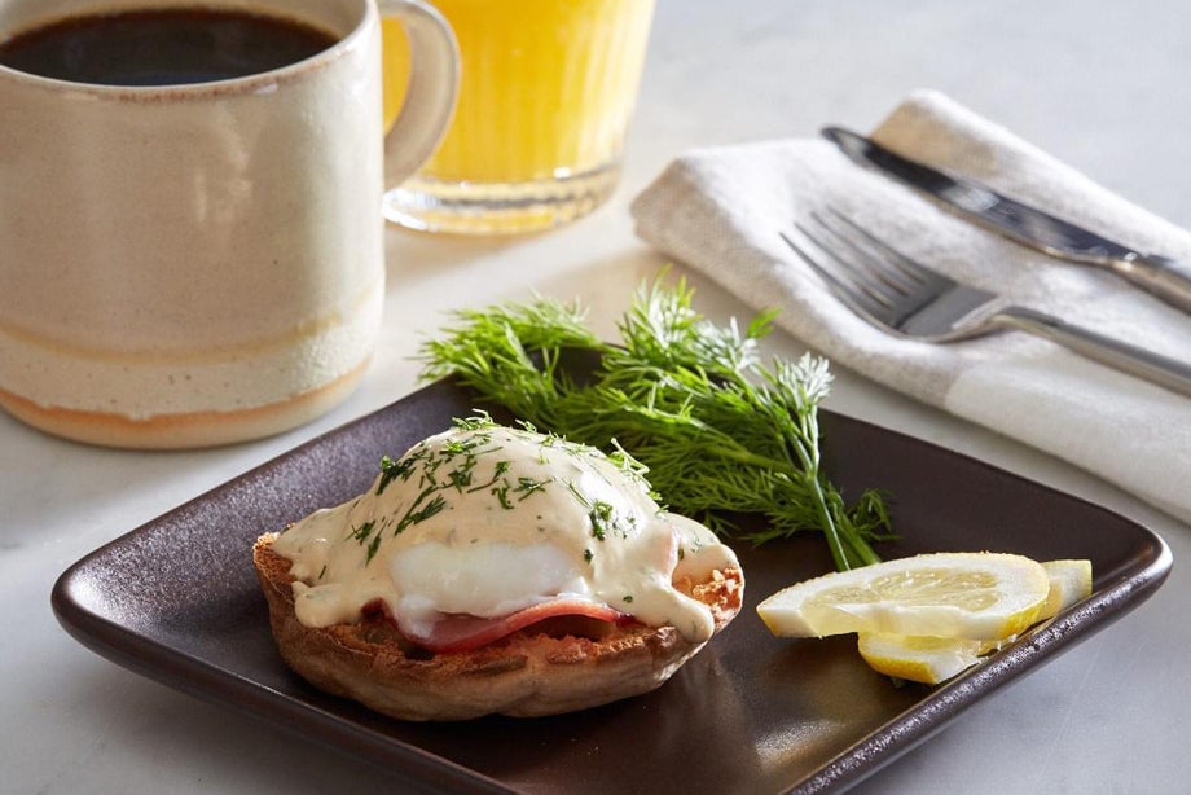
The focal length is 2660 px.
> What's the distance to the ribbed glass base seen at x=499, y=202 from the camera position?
Around 68.9 centimeters.
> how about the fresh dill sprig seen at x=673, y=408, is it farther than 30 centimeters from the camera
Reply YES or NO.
YES.
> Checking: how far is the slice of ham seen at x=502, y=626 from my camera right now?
Its depth is about 47.3 centimeters.
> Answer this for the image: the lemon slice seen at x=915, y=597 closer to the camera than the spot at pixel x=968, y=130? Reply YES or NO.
YES.
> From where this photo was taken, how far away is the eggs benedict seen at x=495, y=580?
I'd estimate 47.8 centimeters.
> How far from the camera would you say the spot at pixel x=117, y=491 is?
Roughly 57.2 centimeters.
